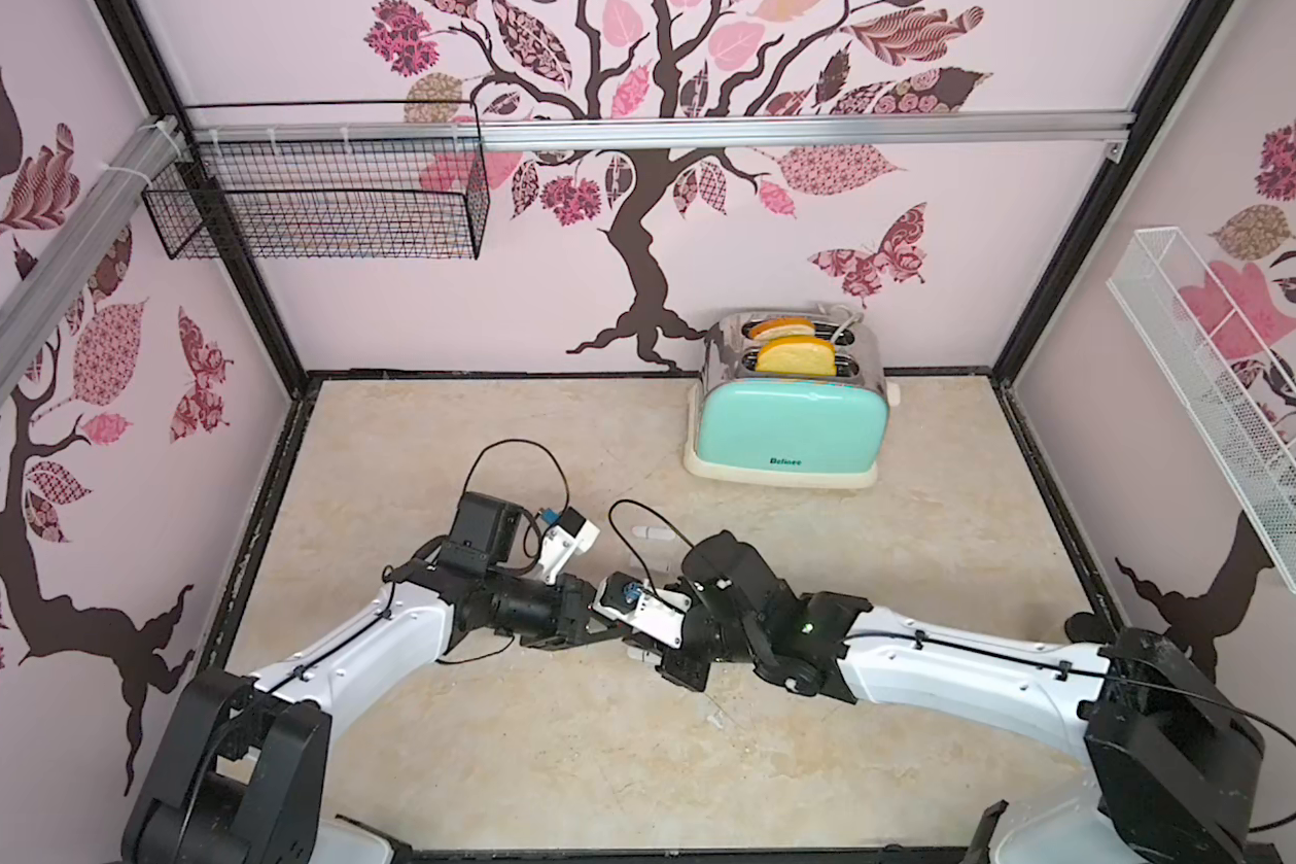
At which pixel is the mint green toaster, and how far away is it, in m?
(781, 402), 0.971 m
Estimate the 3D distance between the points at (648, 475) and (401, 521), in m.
0.365
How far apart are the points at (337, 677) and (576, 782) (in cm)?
42.9
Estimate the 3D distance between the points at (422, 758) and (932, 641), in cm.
58.9
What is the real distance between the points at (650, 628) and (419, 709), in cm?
34.2
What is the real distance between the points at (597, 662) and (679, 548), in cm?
19.7
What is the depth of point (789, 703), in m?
0.888
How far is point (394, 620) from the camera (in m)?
0.576
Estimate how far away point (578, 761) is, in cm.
85.0
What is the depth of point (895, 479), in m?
1.099
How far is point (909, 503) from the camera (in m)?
1.076
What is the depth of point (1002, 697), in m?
0.495
